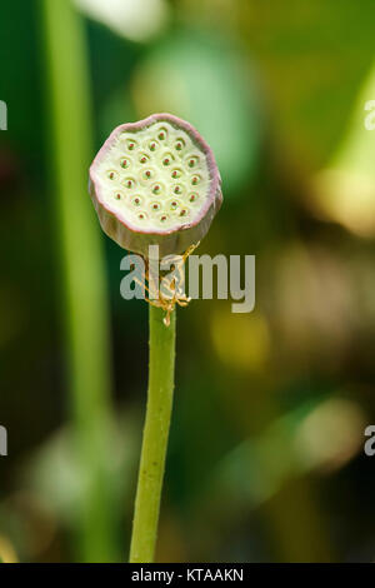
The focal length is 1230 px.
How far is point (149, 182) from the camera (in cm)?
75.6
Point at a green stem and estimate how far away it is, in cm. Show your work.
Pixel: (155, 435)
Endpoints: (143, 561), (163, 313)
Apparent span = √((163 − 143)² + (561 − 313)²) = 249 px
True span ≈ 14.6 cm
Distance = focal length × true span ÷ apparent span = 1230 × 14.6 ÷ 249 = 72.1 cm
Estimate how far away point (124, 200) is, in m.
0.73
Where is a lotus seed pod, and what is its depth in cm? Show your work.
Pixel: (155, 185)
Endpoints: (150, 116), (161, 255)
Apparent span = √((161 − 150)² + (255 − 116)²) = 139 px
True span ≈ 8.3 cm
Distance = focal length × true span ÷ apparent span = 1230 × 8.3 ÷ 139 = 73.4 cm
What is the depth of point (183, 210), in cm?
72.9
